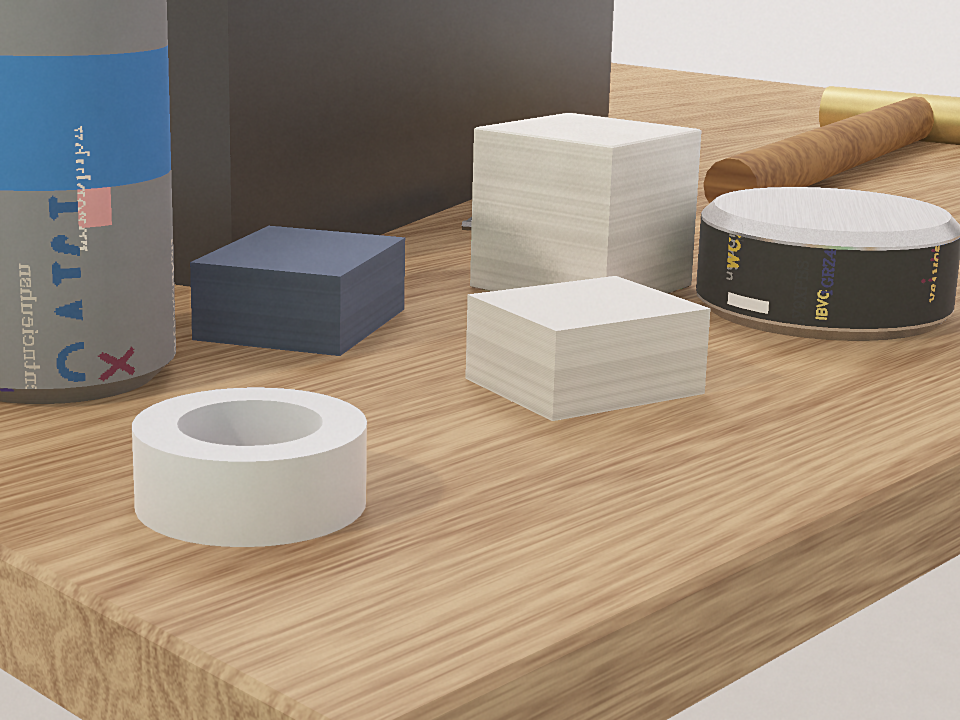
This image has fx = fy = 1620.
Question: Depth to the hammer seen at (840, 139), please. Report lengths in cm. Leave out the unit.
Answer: 78.8

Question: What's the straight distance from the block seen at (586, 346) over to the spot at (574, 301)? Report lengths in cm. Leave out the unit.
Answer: 2.7

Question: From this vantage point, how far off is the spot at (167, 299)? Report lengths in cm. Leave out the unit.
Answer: 44.3

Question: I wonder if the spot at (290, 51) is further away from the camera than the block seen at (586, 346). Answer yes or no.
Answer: yes

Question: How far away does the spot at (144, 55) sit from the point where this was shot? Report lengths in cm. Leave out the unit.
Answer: 41.6

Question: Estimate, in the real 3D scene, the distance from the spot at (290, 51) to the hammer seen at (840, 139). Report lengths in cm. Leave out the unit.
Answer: 32.9

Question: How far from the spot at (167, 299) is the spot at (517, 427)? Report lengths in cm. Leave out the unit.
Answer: 10.3

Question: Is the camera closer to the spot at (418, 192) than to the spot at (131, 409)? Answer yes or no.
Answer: no

